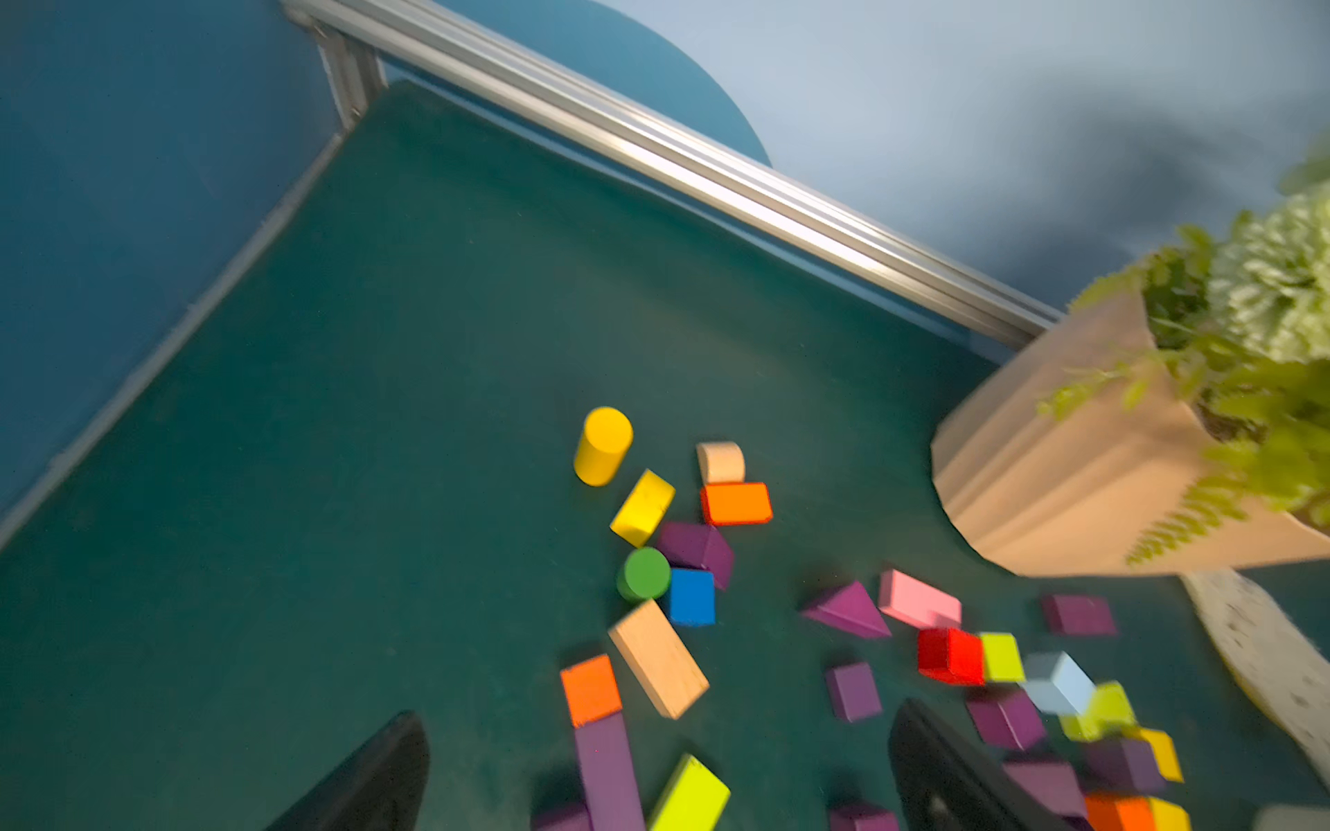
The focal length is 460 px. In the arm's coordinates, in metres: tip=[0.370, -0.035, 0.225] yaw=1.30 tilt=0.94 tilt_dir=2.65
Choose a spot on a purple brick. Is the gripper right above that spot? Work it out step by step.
Purple brick: pixel (603, 737)
Spot straight below the gripper: (556, 696)
Error right in the picture ≈ 0.027 m
Error up in the picture ≈ -0.019 m
Picture right, in the arm's axes = (cos(yaw), sin(yaw)) = (cos(1.30), sin(1.30)) = (0.267, 0.964)
Picture up, in the arm's axes = (-sin(yaw), cos(yaw)) = (-0.964, 0.267)
Move = error right × picture right + error up × picture up = 0.027 × (0.267, 0.964) + (-0.019) × (-0.964, 0.267) = (0.026, 0.021) m
Goal = tip + move = (0.370, -0.035) + (0.026, 0.021) = (0.396, -0.014) m
Distance to move = √(0.026² + 0.021²) = 0.033 m
Lined up (within 0.02 m)? 0.033 ≥ 0.02, so no
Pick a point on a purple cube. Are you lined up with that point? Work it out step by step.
Purple cube: pixel (852, 685)
Spot straight below the gripper: (556, 696)
Error right in the picture ≈ 0.196 m
Error up in the picture ≈ 0.005 m
Picture right, in the arm's axes = (cos(yaw), sin(yaw)) = (cos(1.30), sin(1.30)) = (0.267, 0.964)
Picture up, in the arm's axes = (-sin(yaw), cos(yaw)) = (-0.964, 0.267)
Move = error right × picture right + error up × picture up = 0.196 × (0.267, 0.964) + 0.005 × (-0.964, 0.267) = (0.048, 0.190) m
Goal = tip + move = (0.370, -0.035) + (0.048, 0.190) = (0.418, 0.155) m
Distance to move = √(0.048² + 0.190²) = 0.196 m
Lined up (within 0.02 m)? 0.196 ≥ 0.02, so no
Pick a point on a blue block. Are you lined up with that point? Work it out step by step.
Blue block: pixel (690, 584)
Spot straight below the gripper: (556, 696)
Error right in the picture ≈ 0.076 m
Error up in the picture ≈ 0.059 m
Picture right, in the arm's axes = (cos(yaw), sin(yaw)) = (cos(1.30), sin(1.30)) = (0.267, 0.964)
Picture up, in the arm's axes = (-sin(yaw), cos(yaw)) = (-0.964, 0.267)
Move = error right × picture right + error up × picture up = 0.076 × (0.267, 0.964) + 0.059 × (-0.964, 0.267) = (-0.037, 0.089) m
Goal = tip + move = (0.370, -0.035) + (-0.037, 0.089) = (0.333, 0.054) m
Distance to move = √((-0.037)² + 0.089²) = 0.096 m
Lined up (within 0.02 m)? 0.096 ≥ 0.02, so no
